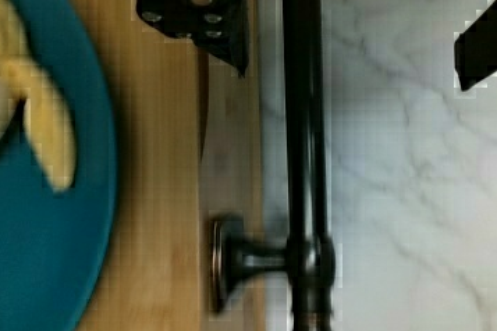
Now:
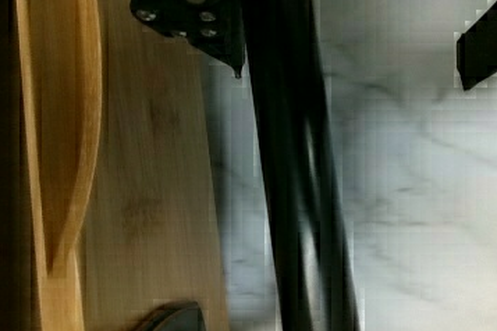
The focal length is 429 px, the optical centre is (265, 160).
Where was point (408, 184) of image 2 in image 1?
[446, 154]
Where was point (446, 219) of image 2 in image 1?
[468, 178]
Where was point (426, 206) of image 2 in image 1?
[457, 170]
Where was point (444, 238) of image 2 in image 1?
[466, 191]
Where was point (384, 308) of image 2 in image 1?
[422, 233]
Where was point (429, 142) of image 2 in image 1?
[463, 128]
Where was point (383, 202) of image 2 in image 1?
[428, 165]
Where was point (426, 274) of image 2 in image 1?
[452, 213]
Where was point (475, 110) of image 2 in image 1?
[495, 109]
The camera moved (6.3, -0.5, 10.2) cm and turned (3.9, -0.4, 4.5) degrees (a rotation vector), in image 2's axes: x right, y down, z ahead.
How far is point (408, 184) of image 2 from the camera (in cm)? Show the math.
In image 1: (446, 154)
Lens distortion: small
With the camera's turn undone = (446, 154) rotated by (-3.9, 0.4, -4.5) degrees = (450, 169)
Shift in x = 450 - 408 = 42 px
Pixels from centre = 450 - 265 = 185 px
Depth = (focal length × move right - pixels from centre × move ahead) / shift = (429 × 6.3 - 185 × 10.2) / 42 = (2702.7 - 1887) / 42 = 815.7 / 42 = 19.4 cm
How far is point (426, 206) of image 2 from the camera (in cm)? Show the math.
In image 1: (457, 170)
Lens distortion: small
With the camera's turn undone = (457, 170) rotated by (-3.9, 0.4, -4.5) degrees = (462, 184)
Shift in x = 462 - 426 = 36 px
Pixels from centre = 462 - 265 = 197 px
Depth = (focal length × move right - pixels from centre × move ahead) / shift = (429 × 6.3 - 197 × 10.2) / 36 = (2702.7 - 2009.4) / 36 = 693.3 / 36 = 19.3 cm
